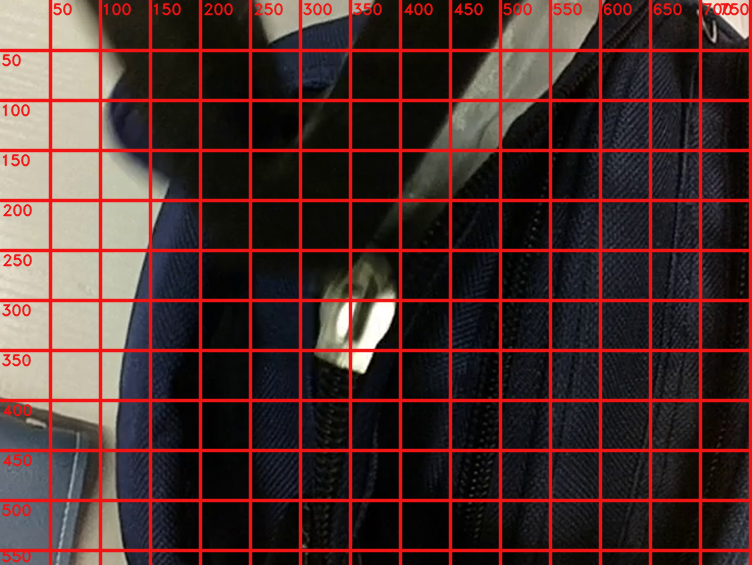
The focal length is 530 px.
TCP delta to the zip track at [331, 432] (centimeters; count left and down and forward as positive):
[+0.4, -3.4, -1.0]
